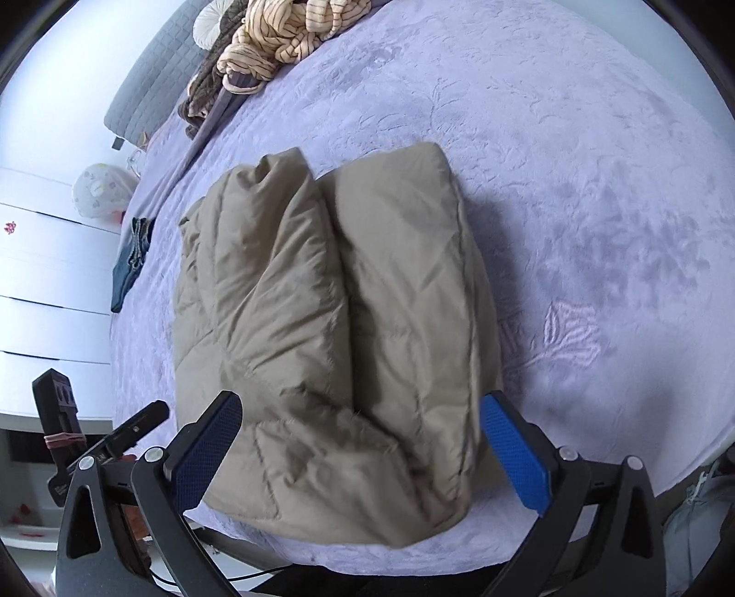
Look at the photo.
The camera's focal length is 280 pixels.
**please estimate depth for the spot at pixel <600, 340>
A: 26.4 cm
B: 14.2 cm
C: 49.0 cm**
B

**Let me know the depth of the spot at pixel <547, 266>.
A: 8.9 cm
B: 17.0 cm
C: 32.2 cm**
B

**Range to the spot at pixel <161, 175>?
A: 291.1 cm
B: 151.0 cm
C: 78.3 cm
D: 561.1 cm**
C

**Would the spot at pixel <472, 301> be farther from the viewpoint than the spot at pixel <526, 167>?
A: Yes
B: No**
B

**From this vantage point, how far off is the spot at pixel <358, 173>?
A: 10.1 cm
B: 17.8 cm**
B

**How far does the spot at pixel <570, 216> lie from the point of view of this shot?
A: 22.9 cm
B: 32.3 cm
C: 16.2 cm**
C

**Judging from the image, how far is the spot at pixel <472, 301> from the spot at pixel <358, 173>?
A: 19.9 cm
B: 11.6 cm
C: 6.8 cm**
B

